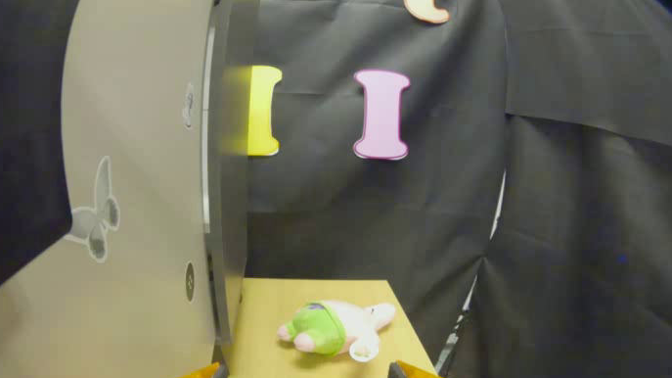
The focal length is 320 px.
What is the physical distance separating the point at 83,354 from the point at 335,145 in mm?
824

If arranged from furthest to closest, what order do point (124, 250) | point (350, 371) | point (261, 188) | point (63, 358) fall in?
point (261, 188) > point (350, 371) > point (124, 250) > point (63, 358)

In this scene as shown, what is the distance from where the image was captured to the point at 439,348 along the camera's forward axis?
41.19 inches

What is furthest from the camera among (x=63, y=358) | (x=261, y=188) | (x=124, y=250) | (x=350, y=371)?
(x=261, y=188)

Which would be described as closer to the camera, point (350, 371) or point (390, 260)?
point (350, 371)

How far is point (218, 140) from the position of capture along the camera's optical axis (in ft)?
1.146

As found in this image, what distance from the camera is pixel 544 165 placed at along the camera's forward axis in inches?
31.55

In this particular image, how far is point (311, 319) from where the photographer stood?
46.0 centimetres

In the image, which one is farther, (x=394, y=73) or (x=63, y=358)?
(x=394, y=73)

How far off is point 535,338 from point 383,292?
537 mm

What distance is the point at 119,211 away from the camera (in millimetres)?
157

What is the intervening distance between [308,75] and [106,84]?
0.787 meters

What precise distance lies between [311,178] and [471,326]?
2.742 ft

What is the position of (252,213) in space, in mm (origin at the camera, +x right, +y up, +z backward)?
(-226, -74, -833)

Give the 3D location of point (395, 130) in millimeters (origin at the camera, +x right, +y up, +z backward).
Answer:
(173, 195, -885)

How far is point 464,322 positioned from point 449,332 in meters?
0.075

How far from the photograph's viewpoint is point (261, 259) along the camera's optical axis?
2.805 ft

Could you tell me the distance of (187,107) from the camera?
28.3cm

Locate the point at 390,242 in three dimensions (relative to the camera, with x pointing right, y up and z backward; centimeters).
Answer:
(17.0, -18.0, -93.7)

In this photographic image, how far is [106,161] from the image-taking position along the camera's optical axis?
5.55 inches

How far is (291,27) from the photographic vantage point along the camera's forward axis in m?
0.845

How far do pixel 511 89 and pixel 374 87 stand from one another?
520 millimetres

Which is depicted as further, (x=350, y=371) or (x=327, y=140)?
(x=327, y=140)
